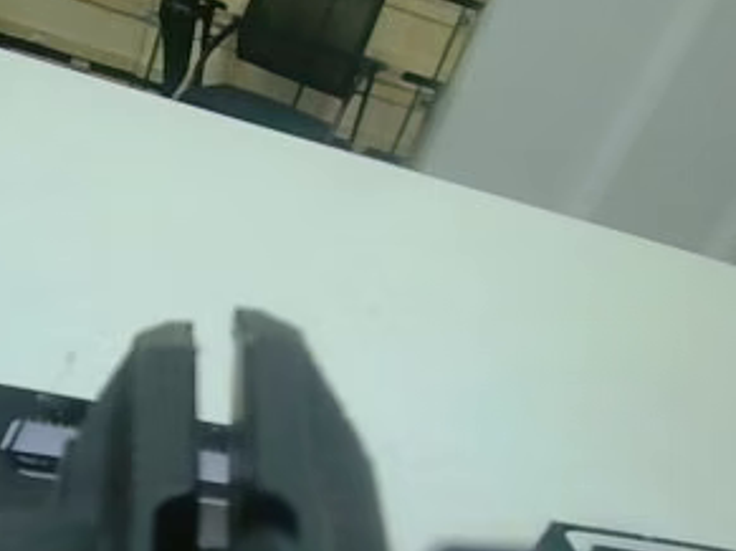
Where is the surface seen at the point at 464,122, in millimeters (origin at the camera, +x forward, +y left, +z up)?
(3083, -345, 565)

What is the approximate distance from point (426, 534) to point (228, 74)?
276.7 cm

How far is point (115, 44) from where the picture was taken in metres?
2.827

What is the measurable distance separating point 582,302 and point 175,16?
2285 mm

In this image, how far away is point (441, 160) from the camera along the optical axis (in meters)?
3.135

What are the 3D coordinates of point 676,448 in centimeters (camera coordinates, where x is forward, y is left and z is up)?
(40.3, -15.3, -8.9)

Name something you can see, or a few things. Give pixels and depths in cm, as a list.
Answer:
- lid (21, 448): 16.9 cm

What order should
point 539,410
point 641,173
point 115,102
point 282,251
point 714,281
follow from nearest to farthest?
point 539,410, point 282,251, point 115,102, point 714,281, point 641,173

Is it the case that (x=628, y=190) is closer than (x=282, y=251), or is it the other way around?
(x=282, y=251)

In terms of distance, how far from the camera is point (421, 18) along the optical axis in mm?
3111

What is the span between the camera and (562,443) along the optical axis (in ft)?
1.186

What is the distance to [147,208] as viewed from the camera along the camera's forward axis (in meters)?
0.434

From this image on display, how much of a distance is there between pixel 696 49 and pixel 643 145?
33.7 cm

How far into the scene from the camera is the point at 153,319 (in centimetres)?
32.0

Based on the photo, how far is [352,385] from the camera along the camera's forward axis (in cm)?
33.5

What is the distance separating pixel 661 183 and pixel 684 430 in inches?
112.72

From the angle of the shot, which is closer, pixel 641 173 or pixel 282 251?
pixel 282 251

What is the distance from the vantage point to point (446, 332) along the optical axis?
0.434 metres
